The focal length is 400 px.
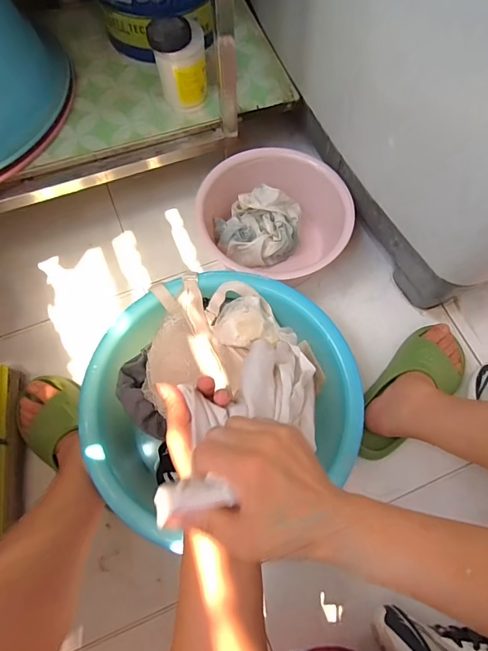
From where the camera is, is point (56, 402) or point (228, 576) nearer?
point (228, 576)

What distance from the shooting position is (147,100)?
28.35 inches

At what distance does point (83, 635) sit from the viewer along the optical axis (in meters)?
0.565

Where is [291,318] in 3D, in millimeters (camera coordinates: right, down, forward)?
(74, -12, 631)

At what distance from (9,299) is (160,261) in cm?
28.6

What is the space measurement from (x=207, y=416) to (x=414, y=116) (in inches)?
17.44

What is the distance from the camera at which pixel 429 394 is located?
552 mm

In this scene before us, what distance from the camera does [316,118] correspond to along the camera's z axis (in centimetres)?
71.0

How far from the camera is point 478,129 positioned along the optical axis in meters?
0.435

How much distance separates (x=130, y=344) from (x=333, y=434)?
12.75 inches

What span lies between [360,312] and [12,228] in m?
0.703

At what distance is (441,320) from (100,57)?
83.3 cm

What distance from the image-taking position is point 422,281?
656 mm

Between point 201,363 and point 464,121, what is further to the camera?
point 201,363

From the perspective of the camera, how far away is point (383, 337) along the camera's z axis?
73.5cm

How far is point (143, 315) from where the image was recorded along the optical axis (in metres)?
0.600

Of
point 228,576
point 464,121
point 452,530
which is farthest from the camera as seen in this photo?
point 464,121

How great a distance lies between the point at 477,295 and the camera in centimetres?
74.2

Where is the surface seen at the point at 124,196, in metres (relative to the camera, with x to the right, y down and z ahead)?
(-0.247, -0.266, 0.833)

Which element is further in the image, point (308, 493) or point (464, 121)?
point (464, 121)

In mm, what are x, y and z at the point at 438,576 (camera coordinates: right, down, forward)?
(121, 156, 251)

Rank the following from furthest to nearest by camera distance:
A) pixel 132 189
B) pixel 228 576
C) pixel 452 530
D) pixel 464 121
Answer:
pixel 132 189 > pixel 464 121 > pixel 228 576 > pixel 452 530

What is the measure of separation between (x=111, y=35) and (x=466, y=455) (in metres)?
0.905
